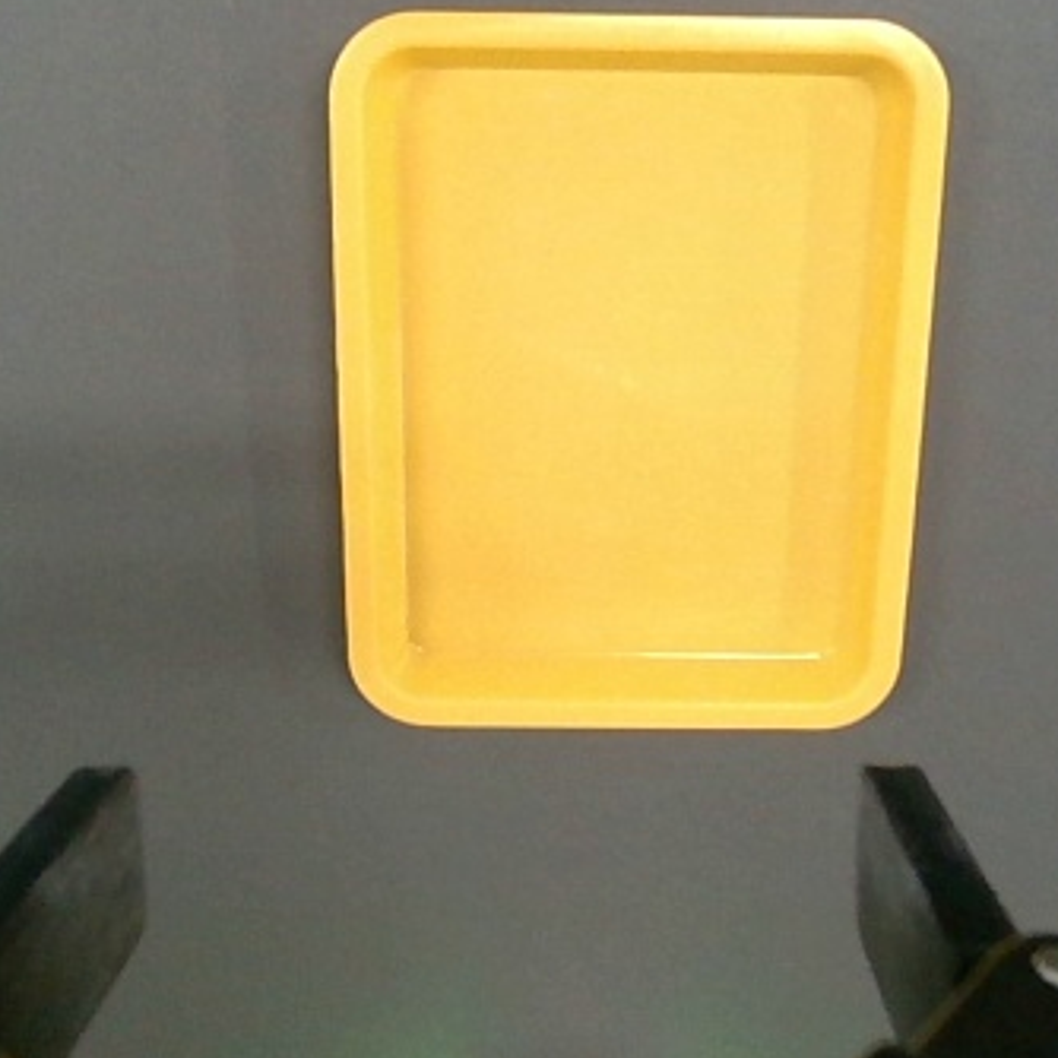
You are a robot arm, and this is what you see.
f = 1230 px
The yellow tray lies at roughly 56.5 cm from the camera.
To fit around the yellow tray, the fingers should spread 26.2 cm.
